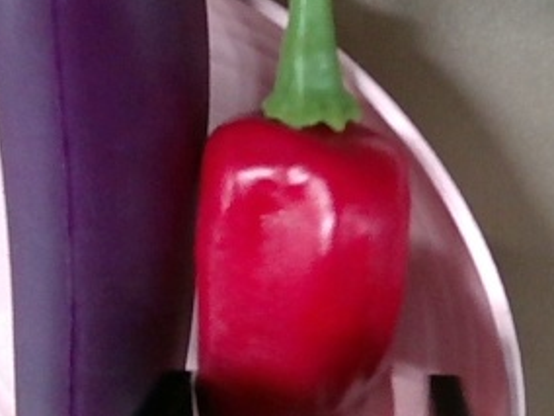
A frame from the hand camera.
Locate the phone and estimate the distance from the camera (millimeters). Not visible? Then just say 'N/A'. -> N/A
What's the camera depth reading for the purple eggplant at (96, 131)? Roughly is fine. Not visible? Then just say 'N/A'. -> approximately 129 millimetres
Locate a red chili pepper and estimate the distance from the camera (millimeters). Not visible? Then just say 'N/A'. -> (305, 249), 130 millimetres
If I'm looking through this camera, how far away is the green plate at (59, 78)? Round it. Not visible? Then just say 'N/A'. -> N/A
